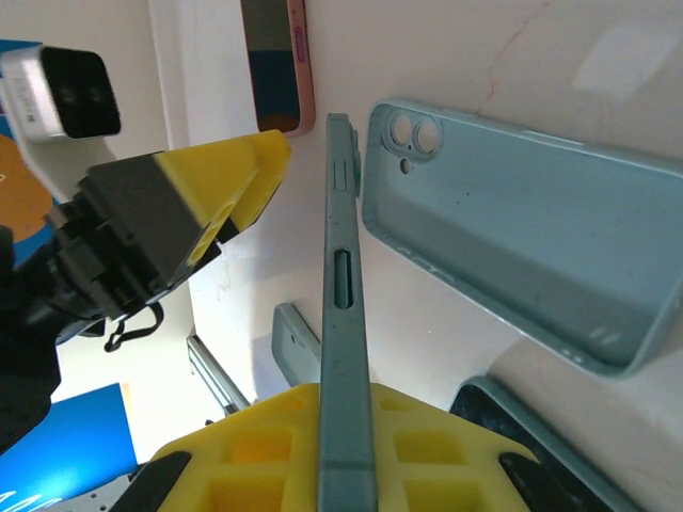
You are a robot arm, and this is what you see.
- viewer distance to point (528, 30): 15.0 centimeters
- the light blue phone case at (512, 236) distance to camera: 17.2 centimeters
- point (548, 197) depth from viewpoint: 15.6 centimeters
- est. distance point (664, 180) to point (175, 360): 79.9 centimeters
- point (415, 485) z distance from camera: 5.8 centimeters
